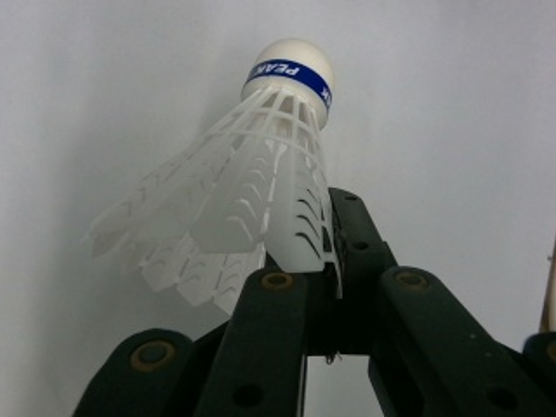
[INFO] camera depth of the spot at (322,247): 9 cm
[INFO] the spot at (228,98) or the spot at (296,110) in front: The spot at (296,110)
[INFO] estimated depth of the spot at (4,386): 17 cm
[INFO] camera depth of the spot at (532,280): 18 cm
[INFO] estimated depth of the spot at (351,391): 18 cm
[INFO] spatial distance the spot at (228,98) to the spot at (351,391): 15 cm
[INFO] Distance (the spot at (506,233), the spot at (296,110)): 15 cm
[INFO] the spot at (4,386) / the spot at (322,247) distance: 17 cm
